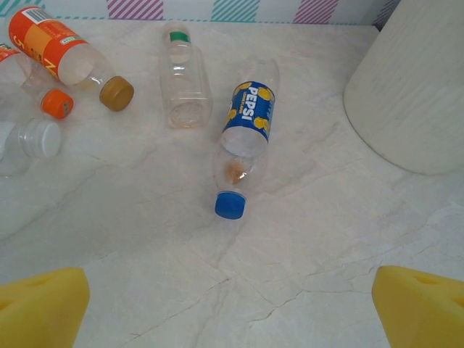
Input: If someone blew on the cream bin at (414,87) from the side facing away from the middle of the photo, which way would it drift in the image, right or left?
Output: left
Input: To push the cream bin at (414,87) off the farther of the photo's left and right edges, which side of it do I poke, left or right?
Output: right
